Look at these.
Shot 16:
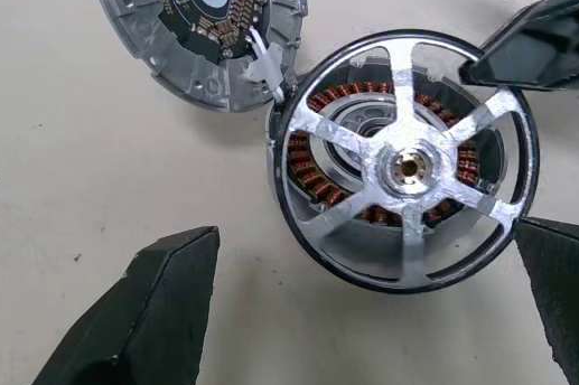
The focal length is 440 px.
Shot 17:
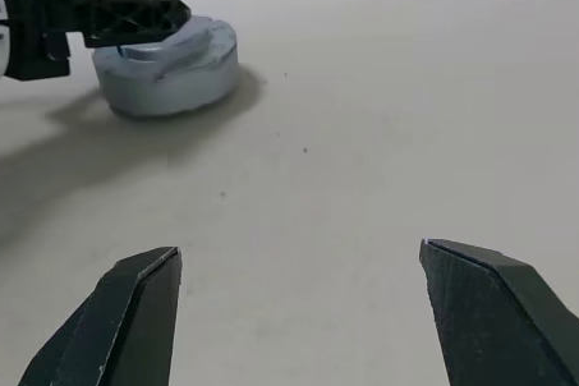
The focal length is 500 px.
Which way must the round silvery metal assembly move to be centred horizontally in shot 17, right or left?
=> Right
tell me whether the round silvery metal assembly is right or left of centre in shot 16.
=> Right
